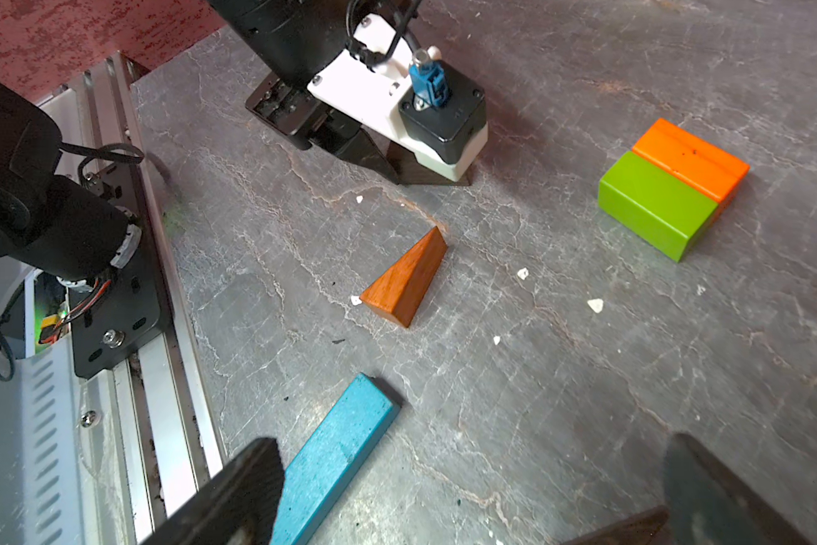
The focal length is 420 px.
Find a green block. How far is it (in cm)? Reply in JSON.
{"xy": [657, 206], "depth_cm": 24.4}
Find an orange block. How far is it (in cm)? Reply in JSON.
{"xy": [682, 154], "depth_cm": 25.6}
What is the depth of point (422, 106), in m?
0.19
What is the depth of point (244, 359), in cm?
28.9
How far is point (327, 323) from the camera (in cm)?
28.8
